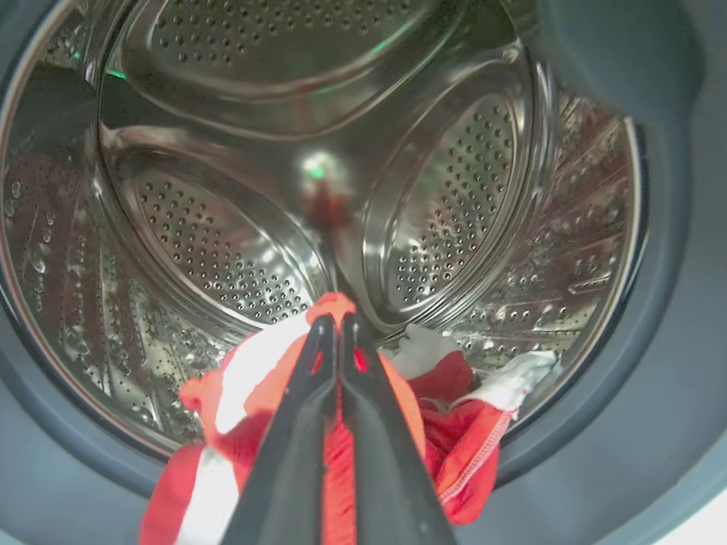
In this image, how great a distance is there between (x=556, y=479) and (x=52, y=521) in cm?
23.5

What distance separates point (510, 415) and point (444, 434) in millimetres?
38

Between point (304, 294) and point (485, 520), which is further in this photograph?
point (304, 294)

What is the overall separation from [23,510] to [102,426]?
0.057 meters

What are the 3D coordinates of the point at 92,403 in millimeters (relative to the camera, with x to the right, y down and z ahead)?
(-153, 75, 197)

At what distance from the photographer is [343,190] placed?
0.401 metres

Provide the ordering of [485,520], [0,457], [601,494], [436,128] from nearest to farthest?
[0,457]
[601,494]
[485,520]
[436,128]

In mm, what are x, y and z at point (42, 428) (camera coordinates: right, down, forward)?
(-152, 74, 161)

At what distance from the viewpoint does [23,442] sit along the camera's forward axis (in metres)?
0.149

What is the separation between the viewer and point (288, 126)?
362 mm

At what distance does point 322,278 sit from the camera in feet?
1.467

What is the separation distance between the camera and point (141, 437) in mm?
214

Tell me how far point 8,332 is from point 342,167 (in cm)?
30.7

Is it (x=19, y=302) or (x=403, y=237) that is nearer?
(x=19, y=302)

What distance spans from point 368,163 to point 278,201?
10.9 cm

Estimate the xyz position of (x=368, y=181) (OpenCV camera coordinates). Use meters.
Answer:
(0.005, -0.098, 0.396)

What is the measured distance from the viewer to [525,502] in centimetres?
19.4

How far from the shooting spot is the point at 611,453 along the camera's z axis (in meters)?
0.166

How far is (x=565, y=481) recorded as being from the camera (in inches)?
7.18

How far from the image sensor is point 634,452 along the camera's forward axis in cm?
15.7

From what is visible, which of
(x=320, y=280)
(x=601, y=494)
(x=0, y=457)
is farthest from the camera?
(x=320, y=280)

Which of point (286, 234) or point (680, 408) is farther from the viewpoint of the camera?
point (286, 234)

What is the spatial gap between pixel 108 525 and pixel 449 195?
36.7cm
